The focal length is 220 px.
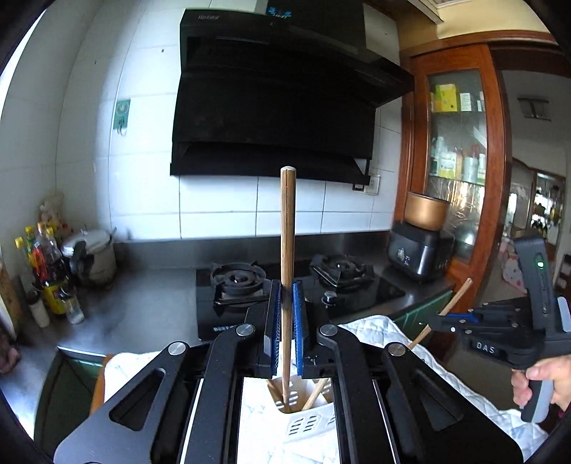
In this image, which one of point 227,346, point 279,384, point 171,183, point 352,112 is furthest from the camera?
point 352,112

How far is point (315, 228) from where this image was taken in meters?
1.078

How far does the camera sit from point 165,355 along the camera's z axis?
0.058 metres

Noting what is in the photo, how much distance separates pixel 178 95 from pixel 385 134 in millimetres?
1061

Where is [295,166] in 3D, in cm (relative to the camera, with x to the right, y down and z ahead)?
(3.0, -26.7, 88.2)

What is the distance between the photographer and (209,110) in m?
0.668

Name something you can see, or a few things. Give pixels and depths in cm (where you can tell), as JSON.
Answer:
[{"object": "upright wooden chopstick", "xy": [287, 257]}, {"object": "quilted cloth", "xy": [378, 332], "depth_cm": 51.7}, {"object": "white slotted utensil holder", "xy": [306, 417], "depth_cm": 20.0}]

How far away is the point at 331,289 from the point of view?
2.592 ft

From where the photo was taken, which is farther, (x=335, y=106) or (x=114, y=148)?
(x=335, y=106)

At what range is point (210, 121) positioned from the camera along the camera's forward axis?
684 millimetres

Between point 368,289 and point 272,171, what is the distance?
1.958 feet

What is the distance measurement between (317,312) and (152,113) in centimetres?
93.8

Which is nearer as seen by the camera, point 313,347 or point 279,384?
point 313,347

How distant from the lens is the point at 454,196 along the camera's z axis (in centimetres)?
91.3

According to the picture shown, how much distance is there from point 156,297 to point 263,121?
732mm

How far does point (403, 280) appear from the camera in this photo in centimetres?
87.2

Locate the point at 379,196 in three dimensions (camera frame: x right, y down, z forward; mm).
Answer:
(526, -197, 1177)

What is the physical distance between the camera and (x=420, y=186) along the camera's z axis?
108.3 centimetres
